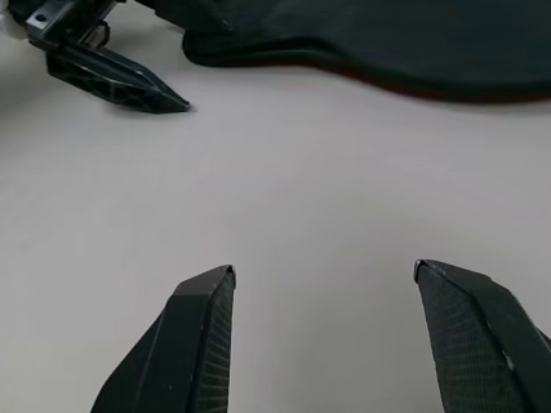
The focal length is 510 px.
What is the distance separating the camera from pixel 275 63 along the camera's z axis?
0.300m

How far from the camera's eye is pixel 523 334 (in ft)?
0.226

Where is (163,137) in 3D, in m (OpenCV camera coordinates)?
(-0.060, -0.037, 0.274)

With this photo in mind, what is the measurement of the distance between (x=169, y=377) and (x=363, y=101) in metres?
0.221

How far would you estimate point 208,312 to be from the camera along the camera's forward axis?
7.5 cm

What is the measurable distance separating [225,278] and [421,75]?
20.2 centimetres

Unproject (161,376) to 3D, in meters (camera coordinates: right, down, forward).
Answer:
(-0.015, 0.022, 0.065)

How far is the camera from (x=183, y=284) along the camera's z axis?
3.38 inches

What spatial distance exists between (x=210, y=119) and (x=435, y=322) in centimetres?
20.5

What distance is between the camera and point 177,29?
1.123 feet

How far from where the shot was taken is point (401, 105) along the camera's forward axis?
0.257 meters

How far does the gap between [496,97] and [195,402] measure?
9.11 inches

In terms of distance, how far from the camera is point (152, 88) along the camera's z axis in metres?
0.278

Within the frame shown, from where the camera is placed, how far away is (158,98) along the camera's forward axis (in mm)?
281

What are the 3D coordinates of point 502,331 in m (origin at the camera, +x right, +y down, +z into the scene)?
(0.031, 0.017, 0.069)

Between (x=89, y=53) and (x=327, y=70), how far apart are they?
0.130 m

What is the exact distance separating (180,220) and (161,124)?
74 mm

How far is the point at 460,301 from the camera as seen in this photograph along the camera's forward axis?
7.9 centimetres
